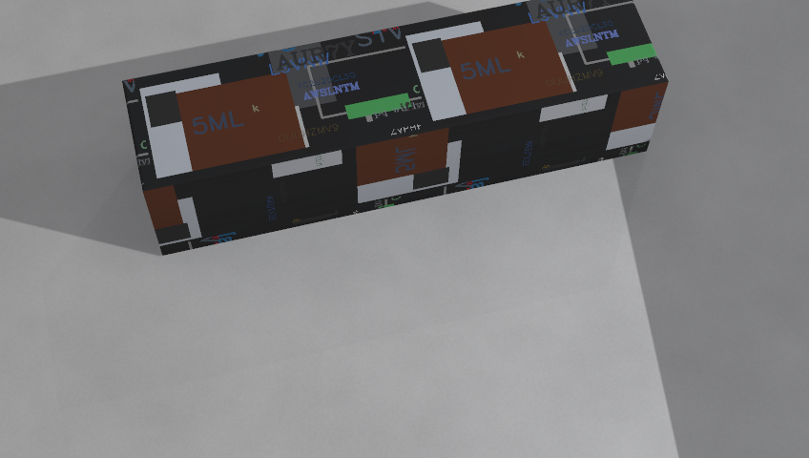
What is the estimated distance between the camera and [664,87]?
43.4 centimetres

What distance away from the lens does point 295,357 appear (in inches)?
16.83

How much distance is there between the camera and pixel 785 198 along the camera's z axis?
460mm

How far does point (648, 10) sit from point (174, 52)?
18.1cm

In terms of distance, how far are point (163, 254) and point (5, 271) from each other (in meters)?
0.053

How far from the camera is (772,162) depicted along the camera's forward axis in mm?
467

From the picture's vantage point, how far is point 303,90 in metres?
0.427

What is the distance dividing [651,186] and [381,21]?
0.395ft

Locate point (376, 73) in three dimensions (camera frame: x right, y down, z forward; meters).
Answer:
(-0.009, -0.051, 0.431)

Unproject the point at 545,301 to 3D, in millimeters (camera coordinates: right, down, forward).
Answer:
(47, 24, 439)

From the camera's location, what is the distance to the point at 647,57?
435 millimetres

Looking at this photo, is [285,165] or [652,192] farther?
[652,192]

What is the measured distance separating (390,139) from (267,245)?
62mm

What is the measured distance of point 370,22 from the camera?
0.496 meters

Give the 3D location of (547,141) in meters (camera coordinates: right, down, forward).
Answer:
(0.048, -0.030, 0.445)

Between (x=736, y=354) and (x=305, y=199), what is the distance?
151 mm

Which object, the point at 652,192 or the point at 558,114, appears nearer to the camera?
the point at 558,114

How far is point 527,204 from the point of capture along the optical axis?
1.501ft

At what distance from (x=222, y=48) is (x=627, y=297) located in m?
0.176

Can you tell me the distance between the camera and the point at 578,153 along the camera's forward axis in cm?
45.7
